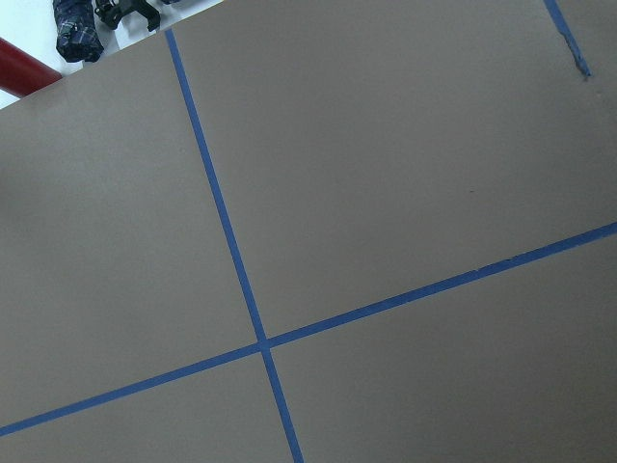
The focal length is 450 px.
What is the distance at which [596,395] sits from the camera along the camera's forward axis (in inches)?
16.05

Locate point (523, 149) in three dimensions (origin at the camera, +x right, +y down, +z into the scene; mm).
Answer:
(213, -84, 443)

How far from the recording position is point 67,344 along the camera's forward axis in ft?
1.74

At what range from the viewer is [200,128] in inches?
20.53

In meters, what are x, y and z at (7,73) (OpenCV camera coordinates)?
(-0.400, -0.212, 0.591)

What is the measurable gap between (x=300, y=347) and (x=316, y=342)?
18 mm

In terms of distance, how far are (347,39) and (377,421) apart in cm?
40.5

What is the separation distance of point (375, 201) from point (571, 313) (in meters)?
0.21

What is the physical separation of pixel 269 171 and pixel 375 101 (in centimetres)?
13.7

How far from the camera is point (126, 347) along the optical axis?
0.51 m

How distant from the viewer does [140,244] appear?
0.52 meters

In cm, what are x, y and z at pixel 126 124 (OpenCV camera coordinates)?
(-22.0, -13.2, 54.3)

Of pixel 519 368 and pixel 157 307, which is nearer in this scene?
pixel 519 368

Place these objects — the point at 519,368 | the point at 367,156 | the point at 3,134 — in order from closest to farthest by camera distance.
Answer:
1. the point at 519,368
2. the point at 367,156
3. the point at 3,134

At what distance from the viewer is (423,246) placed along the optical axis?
45.4 cm

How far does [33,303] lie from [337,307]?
0.37m

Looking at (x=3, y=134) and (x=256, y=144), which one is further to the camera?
(x=3, y=134)

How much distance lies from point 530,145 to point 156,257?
1.368 feet

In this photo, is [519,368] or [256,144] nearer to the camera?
[519,368]

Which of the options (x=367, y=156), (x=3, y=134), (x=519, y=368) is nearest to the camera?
(x=519, y=368)

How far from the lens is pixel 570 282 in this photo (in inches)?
16.63

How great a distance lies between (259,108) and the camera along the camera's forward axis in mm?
508

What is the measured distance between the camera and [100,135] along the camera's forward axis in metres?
0.55
